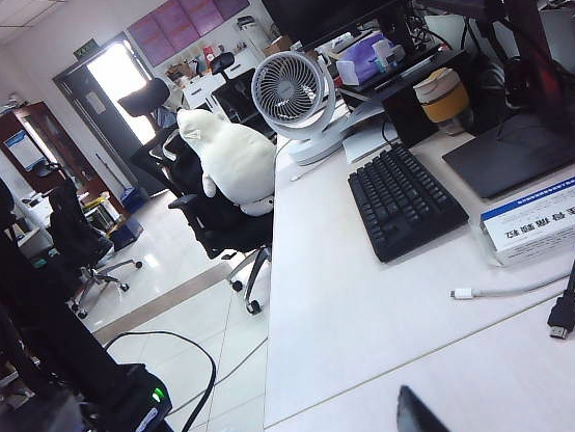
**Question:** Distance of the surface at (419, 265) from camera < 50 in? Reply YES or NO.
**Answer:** YES.

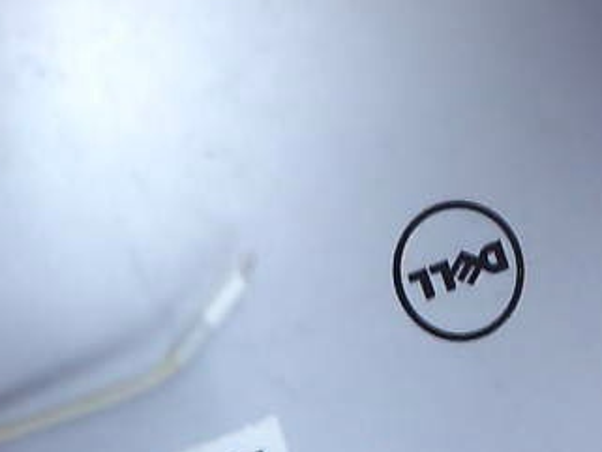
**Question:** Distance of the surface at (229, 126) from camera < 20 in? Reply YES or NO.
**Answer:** YES.

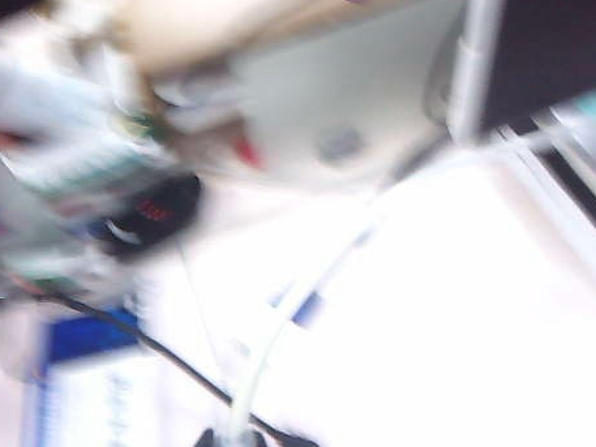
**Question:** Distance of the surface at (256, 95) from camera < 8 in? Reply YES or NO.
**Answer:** NO.

